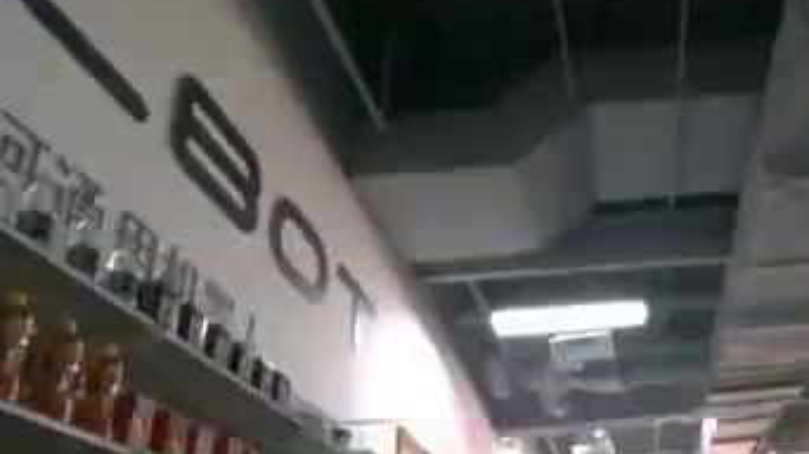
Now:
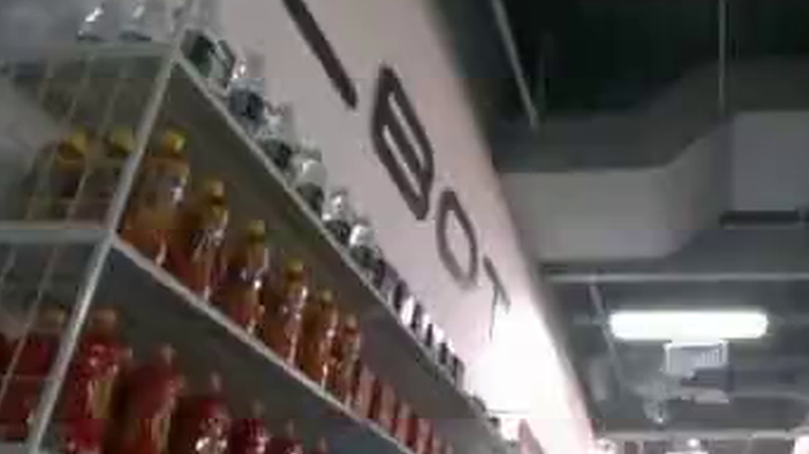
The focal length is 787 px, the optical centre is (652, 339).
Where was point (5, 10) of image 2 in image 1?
out of view
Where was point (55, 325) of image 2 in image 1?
out of view
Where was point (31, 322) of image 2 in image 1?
out of view
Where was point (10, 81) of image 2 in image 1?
out of view
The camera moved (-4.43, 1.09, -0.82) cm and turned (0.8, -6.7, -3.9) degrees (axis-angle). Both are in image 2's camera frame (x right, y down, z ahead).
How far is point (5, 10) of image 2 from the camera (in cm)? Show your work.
Same point in image 1: out of view, so can't triangulate
Depth by eye ≈ 84.6 cm
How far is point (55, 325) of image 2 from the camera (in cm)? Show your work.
Same point in image 1: out of view, so can't triangulate
Depth by eye ≈ 74.1 cm
